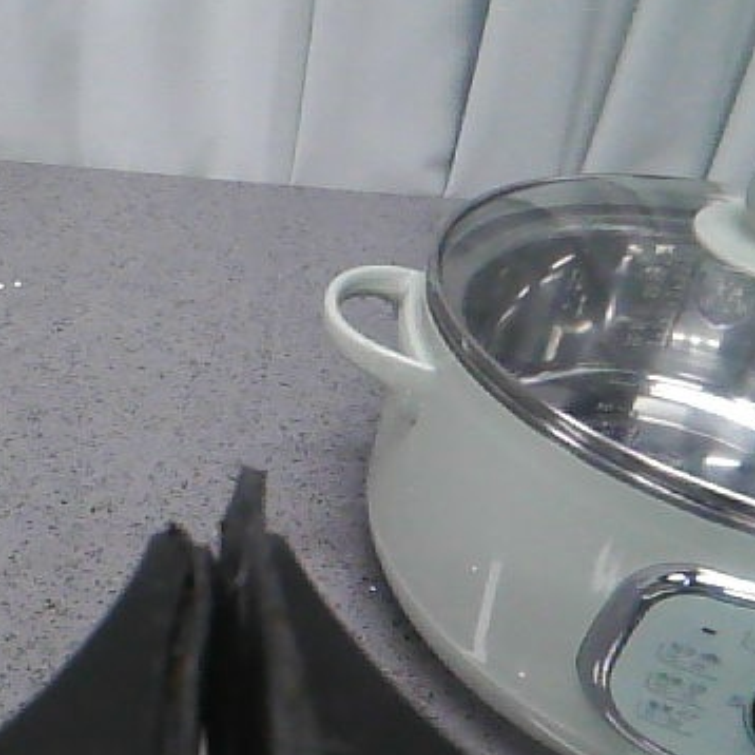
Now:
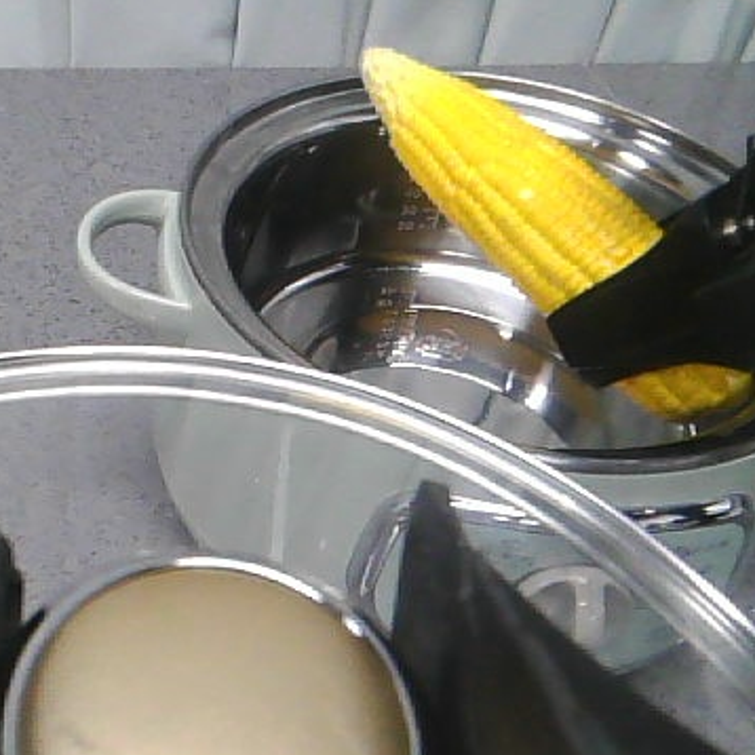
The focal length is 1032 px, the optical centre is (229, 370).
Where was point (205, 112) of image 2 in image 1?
[416, 234]
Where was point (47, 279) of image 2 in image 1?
[260, 363]
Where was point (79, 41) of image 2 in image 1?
[302, 161]
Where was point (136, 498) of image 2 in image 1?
[341, 569]
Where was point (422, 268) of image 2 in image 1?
[647, 383]
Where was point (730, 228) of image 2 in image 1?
out of view
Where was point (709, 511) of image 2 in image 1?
out of view
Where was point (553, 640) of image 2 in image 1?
on the gripper
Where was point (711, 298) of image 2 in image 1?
out of view
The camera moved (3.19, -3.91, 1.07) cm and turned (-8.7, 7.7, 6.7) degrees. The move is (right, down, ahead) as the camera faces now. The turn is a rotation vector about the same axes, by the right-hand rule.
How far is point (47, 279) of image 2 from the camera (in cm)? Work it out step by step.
In image 1: (260, 363)
Lens distortion: small
Corrected for the turn = (260, 363) rotated by (8.7, -7.7, -6.7) degrees = (110, 209)
Shift in y = 209 − 279 = -70 px
Pixels from centre = 209 − 370 = -161 px
Depth = (focal length × move down − pixels from centre × move ahead) / shift = (1032 × (-3.91) − (-161) × 1.07) / (-70) = (-4035.12 − (-172.27)) / (-70) = -3862.85 / (-70) = 55.2 cm
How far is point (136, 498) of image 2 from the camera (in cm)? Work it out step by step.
In image 1: (341, 569)
Lens distortion: small
Corrected for the turn = (341, 569) rotated by (8.7, -7.7, -6.7) degrees = (214, 403)
Shift in y = 403 − 498 = -95 px
Pixels from centre = 403 − 370 = 33 px
Depth = (focal length × move down − pixels from centre × move ahead) / shift = (1032 × (-3.91) − 33 × 1.07) / (-95) = (-4035.12 − 35.31) / (-95) = -4070.43 / (-95) = 42.8 cm
